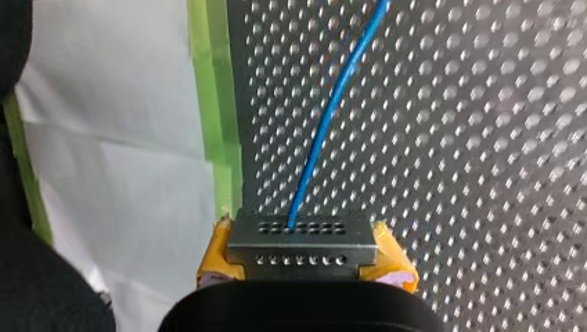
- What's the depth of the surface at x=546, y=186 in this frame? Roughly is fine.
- 32 centimeters
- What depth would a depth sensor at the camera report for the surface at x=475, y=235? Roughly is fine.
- 36 centimeters
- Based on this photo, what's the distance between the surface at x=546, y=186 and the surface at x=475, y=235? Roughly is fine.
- 7 centimeters
